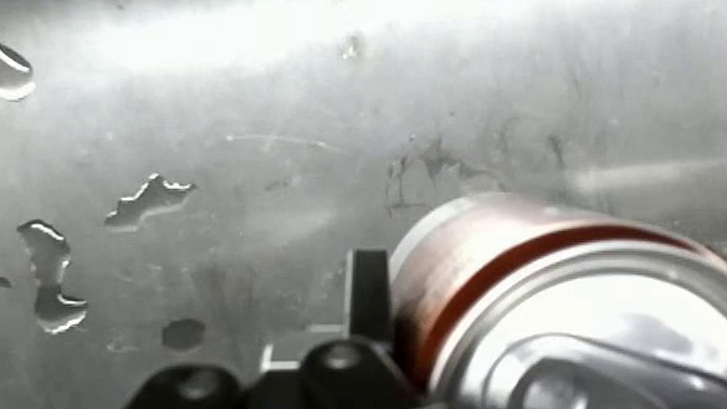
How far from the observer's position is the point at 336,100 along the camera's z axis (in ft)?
0.85

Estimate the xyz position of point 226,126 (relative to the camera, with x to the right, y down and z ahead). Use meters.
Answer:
(-0.039, -0.022, 0.260)

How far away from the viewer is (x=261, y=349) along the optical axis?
26.4 cm

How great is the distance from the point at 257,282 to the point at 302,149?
4.1 cm

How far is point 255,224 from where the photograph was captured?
26.2 centimetres

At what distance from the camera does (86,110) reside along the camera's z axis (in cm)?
26.2

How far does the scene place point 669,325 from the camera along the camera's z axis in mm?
134

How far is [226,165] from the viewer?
0.26m

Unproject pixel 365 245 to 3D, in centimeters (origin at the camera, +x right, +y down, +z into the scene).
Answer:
(0.1, 1.2, 26.0)

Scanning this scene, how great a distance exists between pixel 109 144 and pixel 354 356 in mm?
161

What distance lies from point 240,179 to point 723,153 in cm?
13.7

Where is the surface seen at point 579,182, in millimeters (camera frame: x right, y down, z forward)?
(61, -6, 255)

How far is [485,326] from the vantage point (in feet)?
0.45

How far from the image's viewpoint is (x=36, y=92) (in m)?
0.26

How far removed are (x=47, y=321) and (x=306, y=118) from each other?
96 mm

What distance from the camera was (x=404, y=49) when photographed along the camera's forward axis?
25.5 centimetres

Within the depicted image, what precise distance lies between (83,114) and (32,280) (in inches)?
1.98

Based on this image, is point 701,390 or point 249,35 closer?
point 701,390

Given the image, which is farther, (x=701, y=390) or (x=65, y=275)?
(x=65, y=275)

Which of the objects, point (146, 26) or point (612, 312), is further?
point (146, 26)
